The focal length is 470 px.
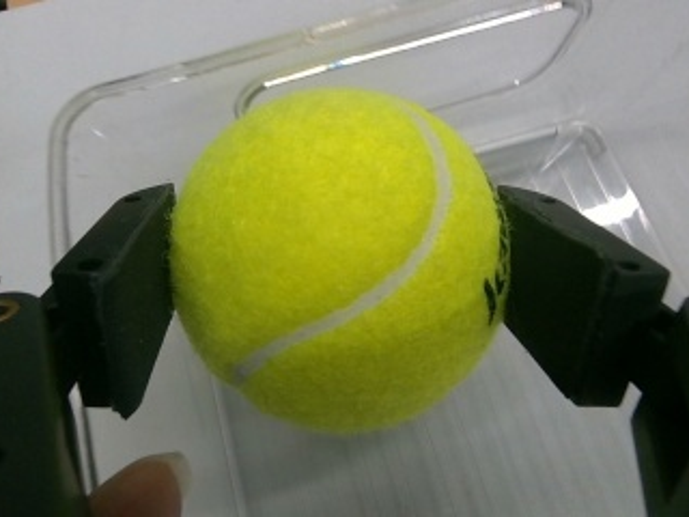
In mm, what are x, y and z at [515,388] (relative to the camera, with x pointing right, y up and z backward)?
(51, -39, -145)

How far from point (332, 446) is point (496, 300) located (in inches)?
2.91

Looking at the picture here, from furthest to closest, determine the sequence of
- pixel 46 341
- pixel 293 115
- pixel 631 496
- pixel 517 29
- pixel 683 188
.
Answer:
1. pixel 517 29
2. pixel 683 188
3. pixel 631 496
4. pixel 293 115
5. pixel 46 341

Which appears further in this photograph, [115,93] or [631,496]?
[115,93]

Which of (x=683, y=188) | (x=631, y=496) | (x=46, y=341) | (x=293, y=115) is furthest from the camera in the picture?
(x=683, y=188)

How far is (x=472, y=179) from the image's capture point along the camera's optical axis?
0.091 m

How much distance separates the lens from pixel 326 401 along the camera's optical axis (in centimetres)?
8.6

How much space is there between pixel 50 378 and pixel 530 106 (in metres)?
0.172

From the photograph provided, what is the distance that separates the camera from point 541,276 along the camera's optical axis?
0.314ft

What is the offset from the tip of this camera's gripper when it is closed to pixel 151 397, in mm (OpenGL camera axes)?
(-56, -48, -34)

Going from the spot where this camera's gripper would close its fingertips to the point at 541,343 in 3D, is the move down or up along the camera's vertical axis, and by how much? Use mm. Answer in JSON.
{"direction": "down", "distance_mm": 21}

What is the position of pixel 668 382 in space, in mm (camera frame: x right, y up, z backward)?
(49, -19, -76)

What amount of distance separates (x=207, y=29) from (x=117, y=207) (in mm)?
134

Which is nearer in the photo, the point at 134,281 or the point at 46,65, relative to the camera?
the point at 134,281

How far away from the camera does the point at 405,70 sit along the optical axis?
180mm

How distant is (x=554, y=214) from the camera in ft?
0.319

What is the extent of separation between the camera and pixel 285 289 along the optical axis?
7.9cm

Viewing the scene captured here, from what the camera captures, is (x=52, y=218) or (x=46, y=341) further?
(x=52, y=218)

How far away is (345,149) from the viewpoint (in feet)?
0.275

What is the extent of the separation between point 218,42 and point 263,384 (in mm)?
160

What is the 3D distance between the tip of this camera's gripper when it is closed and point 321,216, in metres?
0.029

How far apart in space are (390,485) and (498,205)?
8.7cm

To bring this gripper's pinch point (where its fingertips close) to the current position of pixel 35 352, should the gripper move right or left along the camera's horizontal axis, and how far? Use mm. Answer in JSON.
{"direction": "left", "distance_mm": 39}

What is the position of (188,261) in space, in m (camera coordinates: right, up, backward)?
(-0.031, -0.001, -0.091)

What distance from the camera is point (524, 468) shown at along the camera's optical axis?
138mm

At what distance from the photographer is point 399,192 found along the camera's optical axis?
3.21 inches

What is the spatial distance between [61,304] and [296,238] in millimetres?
40
